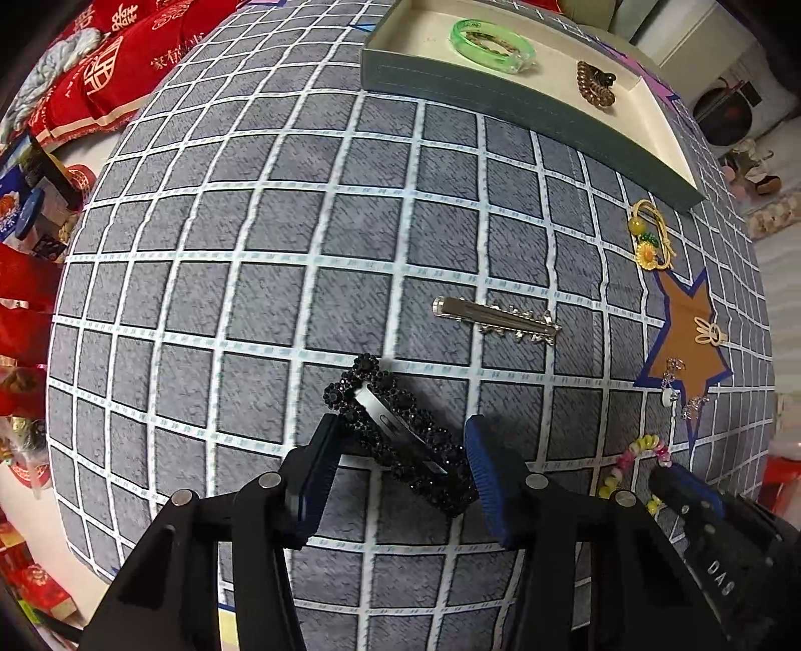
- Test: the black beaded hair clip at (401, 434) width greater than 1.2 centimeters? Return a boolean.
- true
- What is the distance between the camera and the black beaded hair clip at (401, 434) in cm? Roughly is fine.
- Roughly 10 centimeters.
